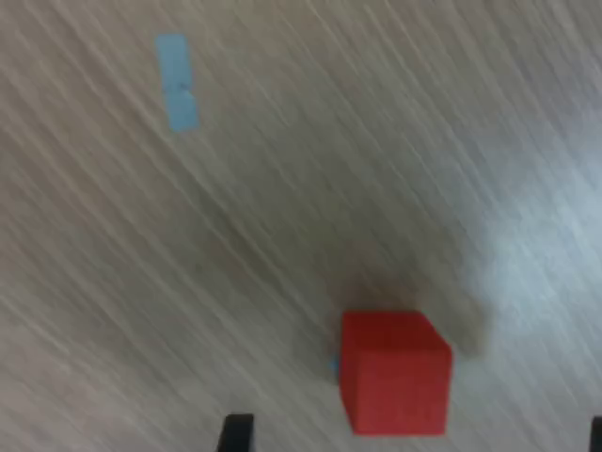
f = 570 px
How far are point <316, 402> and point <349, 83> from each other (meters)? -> 0.10 meters
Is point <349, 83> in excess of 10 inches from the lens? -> No
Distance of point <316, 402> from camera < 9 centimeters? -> No
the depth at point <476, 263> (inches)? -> 7 inches
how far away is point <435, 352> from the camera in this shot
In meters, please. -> 0.15 meters
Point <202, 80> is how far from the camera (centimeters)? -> 15 centimeters
